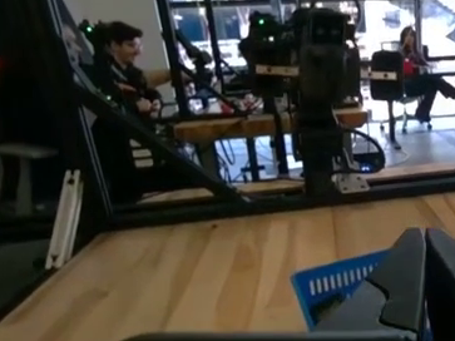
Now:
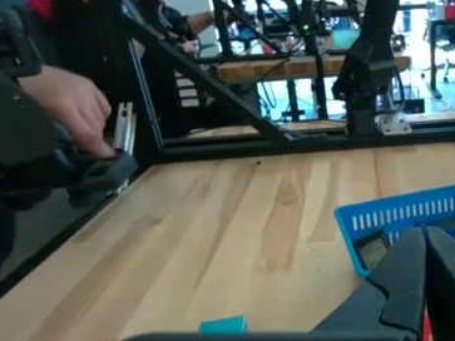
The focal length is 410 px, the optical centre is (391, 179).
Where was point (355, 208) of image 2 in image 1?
[312, 272]
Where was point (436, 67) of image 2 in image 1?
[395, 118]
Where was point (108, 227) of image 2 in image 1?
[47, 305]
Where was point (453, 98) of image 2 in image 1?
[412, 149]
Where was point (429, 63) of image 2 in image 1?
[387, 115]
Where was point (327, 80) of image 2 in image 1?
[287, 137]
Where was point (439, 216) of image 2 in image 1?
hidden
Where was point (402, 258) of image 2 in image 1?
on the gripper
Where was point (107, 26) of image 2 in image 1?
[56, 95]
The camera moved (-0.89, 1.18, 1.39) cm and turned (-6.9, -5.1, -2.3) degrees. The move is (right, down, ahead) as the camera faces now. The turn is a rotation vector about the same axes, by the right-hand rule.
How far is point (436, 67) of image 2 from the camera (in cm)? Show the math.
In image 1: (395, 118)
Lens distortion: small
Corrected for the turn = (395, 118) rotated by (6.9, 5.1, 2.3) degrees = (436, 67)
Disparity in x = 436 - 436 = 0 px, too small to triangulate
Depth by eye ≈ 358.9 cm
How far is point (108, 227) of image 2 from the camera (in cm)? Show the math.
In image 1: (47, 305)
Lens distortion: too large to triangulate
Depth by eye ≈ 49.8 cm
